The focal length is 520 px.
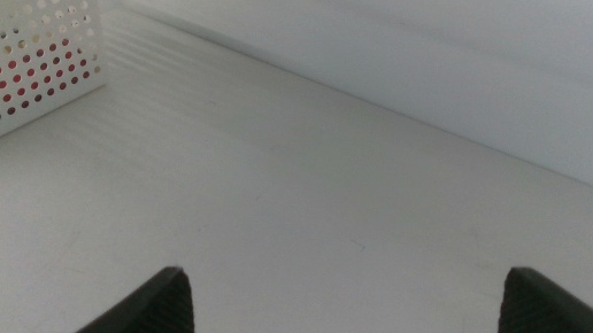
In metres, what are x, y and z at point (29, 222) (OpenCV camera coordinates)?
(-0.237, 0.049, 0.477)

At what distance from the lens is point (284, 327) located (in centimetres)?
39.6

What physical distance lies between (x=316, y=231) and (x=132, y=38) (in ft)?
1.428

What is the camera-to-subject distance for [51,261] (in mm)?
444

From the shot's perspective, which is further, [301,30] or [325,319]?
[301,30]

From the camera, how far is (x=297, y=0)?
25.12 inches

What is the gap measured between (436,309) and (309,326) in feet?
0.332

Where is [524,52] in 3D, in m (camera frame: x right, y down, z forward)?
(0.226, -0.113, 0.506)

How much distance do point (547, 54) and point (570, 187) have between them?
0.446ft

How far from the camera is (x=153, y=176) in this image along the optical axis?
52.3 cm

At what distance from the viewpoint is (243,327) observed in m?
0.396

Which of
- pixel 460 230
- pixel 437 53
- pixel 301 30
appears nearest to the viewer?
pixel 460 230

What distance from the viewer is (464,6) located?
517 millimetres

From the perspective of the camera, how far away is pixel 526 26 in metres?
0.492

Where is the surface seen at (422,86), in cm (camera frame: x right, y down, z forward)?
(14.6, -9.3, 59.8)

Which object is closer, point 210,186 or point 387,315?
point 387,315

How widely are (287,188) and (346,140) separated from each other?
9.9 cm

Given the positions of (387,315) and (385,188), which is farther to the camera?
(385,188)

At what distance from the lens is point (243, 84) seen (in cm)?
65.0

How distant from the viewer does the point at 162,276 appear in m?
0.110

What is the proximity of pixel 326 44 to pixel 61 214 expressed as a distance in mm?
357

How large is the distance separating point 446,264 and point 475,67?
225 mm

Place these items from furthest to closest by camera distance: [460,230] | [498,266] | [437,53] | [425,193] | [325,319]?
[437,53] → [425,193] → [460,230] → [498,266] → [325,319]
